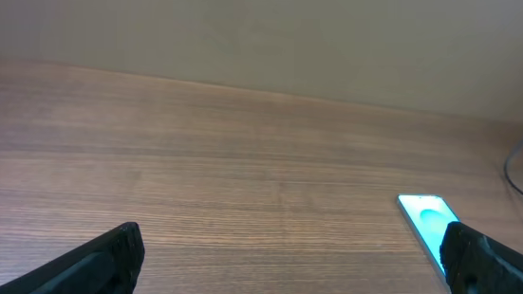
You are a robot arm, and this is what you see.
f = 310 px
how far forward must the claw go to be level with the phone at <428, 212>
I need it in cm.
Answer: 23.2
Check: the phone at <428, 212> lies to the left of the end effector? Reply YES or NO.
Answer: NO
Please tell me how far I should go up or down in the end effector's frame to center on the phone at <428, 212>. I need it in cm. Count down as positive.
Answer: 19.4
